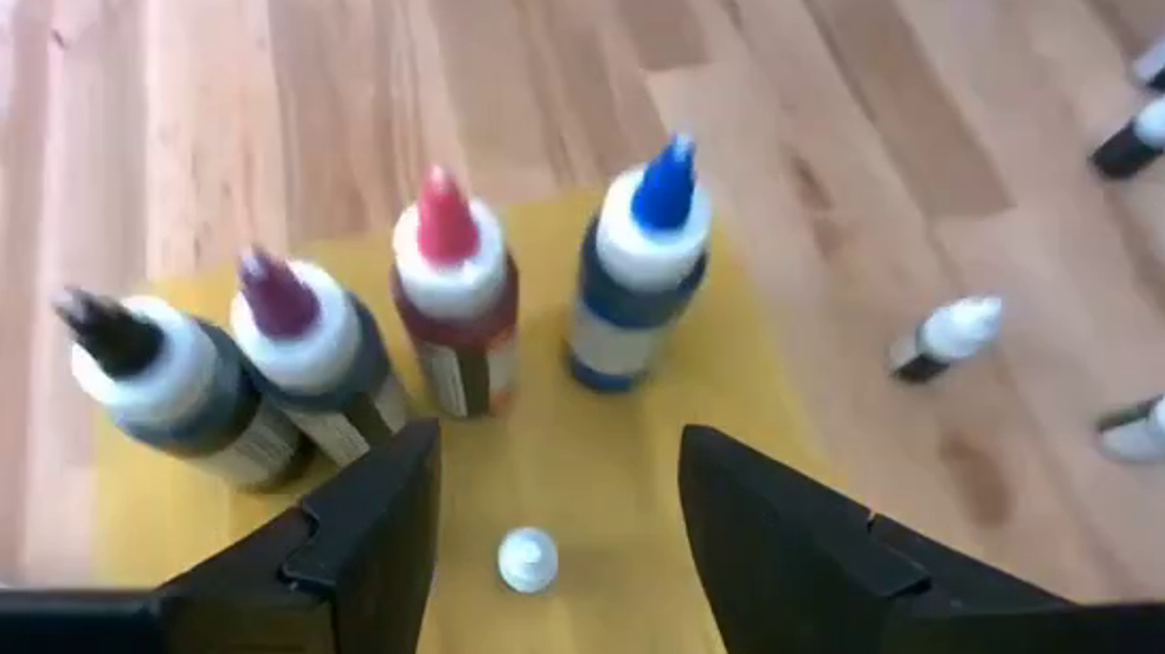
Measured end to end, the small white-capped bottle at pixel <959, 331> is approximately 4 centimeters.
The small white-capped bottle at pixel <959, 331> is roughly 2 centimeters across.
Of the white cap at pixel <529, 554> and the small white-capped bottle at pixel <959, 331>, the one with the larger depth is the small white-capped bottle.
